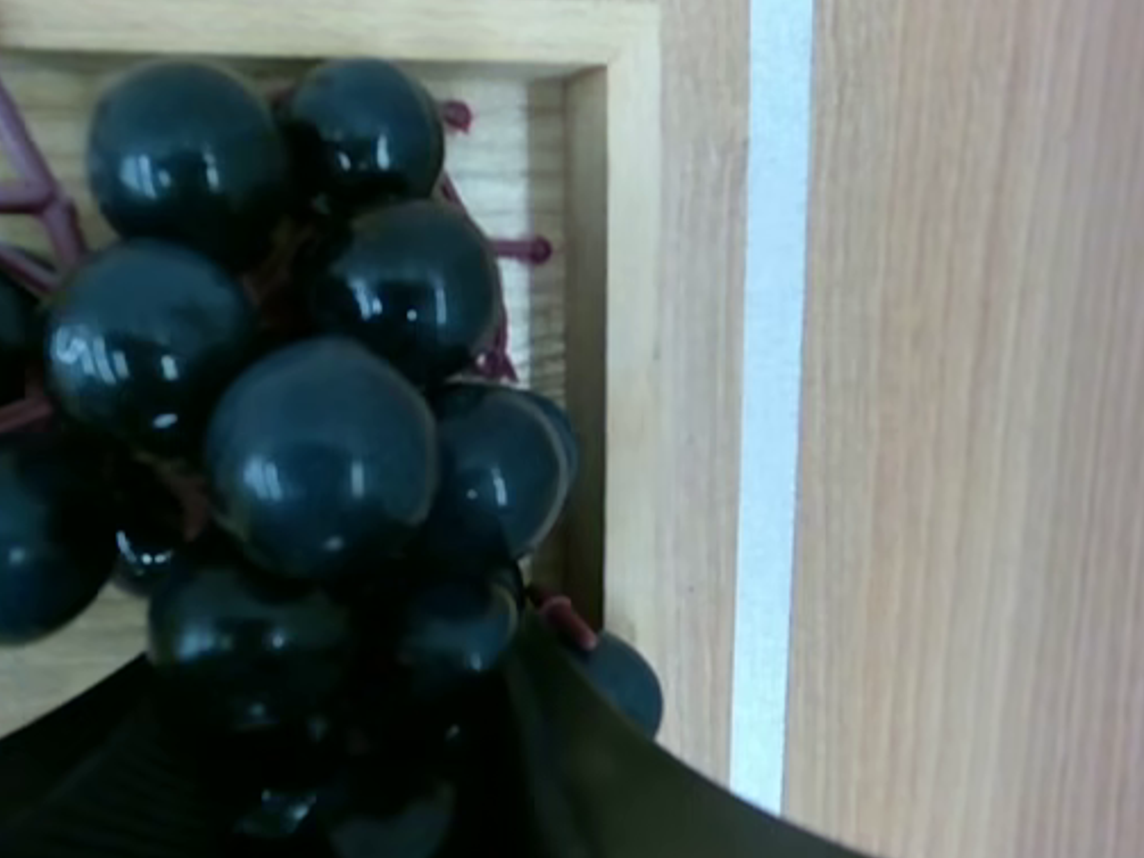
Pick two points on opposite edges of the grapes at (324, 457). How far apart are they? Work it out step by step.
Real span ≈ 2.0 cm
Opposite edges: (215, 494), (433, 421)
Apparent span = √((433 - 215)² + (494 - 421)²) = 230 px
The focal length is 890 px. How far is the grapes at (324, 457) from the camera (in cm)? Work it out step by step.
Depth = focal length × real span / apparent span = 890 × 2.0 / 230 = 7.7 cm
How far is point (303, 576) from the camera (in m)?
0.077
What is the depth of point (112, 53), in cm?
9.8
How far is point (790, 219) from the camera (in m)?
0.151
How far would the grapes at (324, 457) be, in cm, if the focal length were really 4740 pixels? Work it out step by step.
Depth = focal length × real span / apparent span = 4740 × 2.0 / 230 = 41.2 cm
